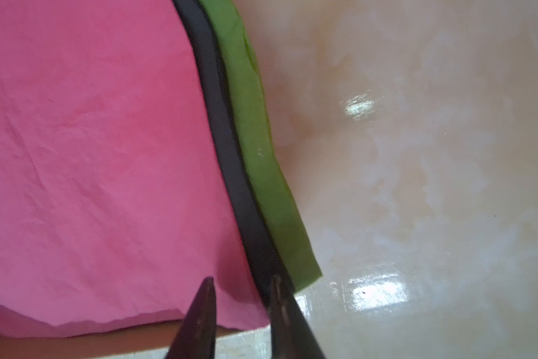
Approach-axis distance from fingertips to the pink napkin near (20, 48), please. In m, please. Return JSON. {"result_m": 0.058}
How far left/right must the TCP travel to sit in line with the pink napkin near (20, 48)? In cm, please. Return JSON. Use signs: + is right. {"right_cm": -9.6}
